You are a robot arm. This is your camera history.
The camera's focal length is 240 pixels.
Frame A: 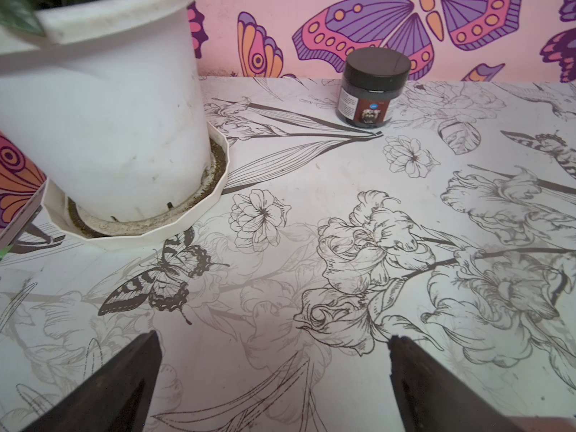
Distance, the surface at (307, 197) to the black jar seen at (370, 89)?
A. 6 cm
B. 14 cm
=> B
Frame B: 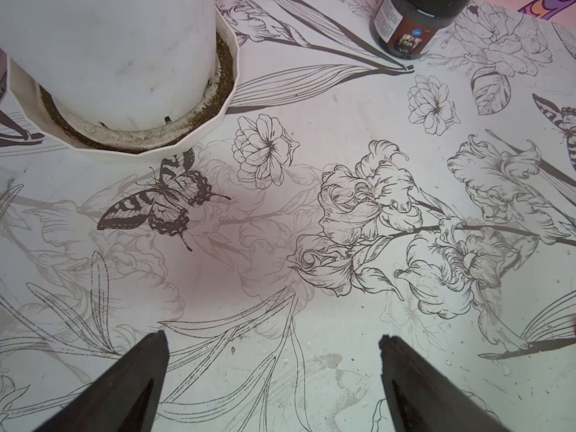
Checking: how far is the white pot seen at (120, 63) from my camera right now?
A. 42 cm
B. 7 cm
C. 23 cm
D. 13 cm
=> D
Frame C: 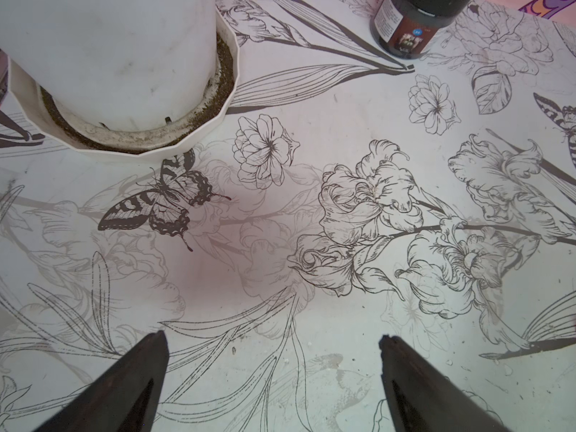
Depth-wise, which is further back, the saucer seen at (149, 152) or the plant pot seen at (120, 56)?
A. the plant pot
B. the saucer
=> B
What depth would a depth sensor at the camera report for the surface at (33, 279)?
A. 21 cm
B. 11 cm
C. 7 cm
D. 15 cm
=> D
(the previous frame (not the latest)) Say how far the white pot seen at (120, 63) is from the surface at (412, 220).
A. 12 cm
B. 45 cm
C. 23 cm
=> C
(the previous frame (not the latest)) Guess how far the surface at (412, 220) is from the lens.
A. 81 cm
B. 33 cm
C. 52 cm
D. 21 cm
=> D
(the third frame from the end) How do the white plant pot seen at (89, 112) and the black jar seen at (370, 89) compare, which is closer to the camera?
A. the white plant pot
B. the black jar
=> A
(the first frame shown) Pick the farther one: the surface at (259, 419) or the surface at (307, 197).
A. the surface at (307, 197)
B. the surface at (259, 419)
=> A
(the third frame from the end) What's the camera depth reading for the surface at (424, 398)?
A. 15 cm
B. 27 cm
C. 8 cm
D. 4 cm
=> C
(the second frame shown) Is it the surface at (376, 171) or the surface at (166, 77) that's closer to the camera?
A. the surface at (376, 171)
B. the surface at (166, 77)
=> B
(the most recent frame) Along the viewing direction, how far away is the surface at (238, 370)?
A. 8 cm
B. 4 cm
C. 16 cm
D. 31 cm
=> C
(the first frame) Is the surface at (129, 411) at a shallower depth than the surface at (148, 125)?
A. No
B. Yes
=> B
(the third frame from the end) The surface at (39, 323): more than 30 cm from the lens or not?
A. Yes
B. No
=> B
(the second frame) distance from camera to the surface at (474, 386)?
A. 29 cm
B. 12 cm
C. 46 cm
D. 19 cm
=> D
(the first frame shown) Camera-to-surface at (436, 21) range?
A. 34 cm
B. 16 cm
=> A
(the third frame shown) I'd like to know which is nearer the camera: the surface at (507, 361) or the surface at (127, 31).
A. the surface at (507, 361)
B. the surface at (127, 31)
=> B
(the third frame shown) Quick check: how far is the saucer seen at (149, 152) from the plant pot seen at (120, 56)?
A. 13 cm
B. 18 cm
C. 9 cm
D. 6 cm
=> D
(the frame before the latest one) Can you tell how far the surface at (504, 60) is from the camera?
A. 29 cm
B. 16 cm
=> A
